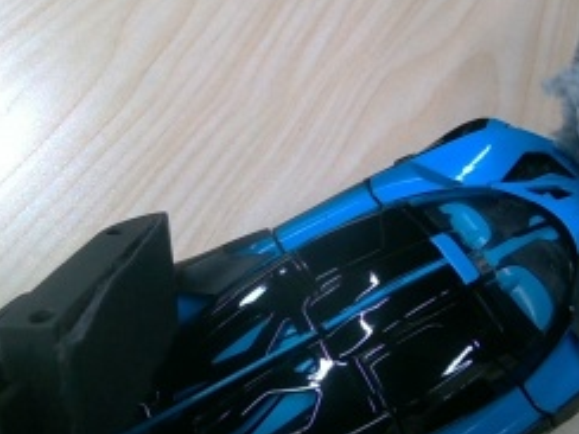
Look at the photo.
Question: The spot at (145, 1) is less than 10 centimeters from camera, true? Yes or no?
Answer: No

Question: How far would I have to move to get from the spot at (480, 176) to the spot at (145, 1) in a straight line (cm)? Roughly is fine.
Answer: 15 centimeters

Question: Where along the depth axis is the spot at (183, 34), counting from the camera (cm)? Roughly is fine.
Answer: 19 centimeters

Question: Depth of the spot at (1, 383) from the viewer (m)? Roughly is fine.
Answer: 0.06 meters

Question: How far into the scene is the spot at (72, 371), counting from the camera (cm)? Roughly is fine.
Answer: 6 centimeters

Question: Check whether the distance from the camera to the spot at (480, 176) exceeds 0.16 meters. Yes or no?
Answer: No

